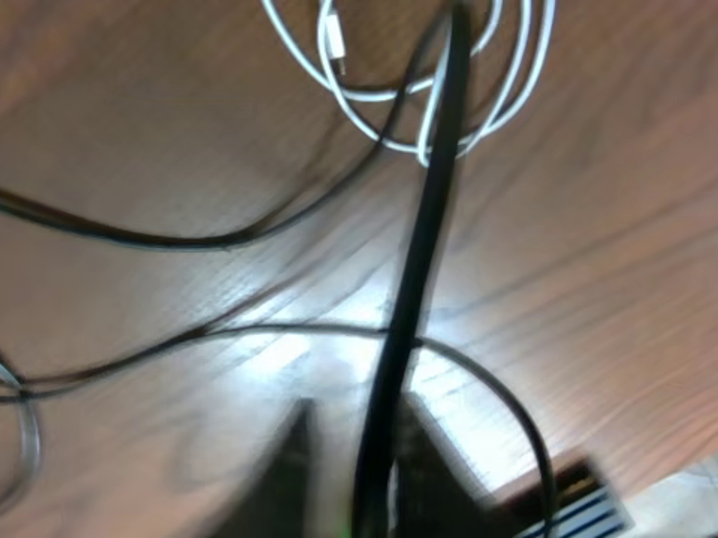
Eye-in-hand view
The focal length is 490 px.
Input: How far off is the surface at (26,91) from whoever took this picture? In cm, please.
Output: ~19.8 centimeters
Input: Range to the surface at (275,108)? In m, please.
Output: ~0.218 meters
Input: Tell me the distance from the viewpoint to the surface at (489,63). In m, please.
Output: ~0.225 meters
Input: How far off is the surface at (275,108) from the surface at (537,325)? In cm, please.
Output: ~19.3 centimeters
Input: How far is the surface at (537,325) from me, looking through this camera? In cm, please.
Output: ~29.2 centimeters
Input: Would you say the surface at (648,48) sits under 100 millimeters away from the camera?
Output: nope
